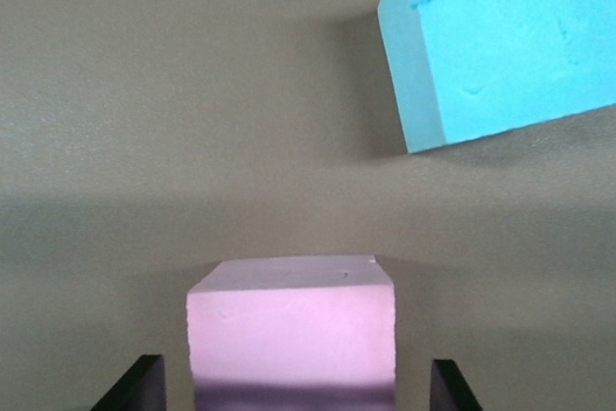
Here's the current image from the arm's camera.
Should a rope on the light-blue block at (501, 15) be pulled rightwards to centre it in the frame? no
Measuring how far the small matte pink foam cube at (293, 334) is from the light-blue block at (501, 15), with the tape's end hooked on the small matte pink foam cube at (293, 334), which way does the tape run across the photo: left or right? right
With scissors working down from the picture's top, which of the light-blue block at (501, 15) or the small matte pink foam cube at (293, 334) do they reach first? the light-blue block
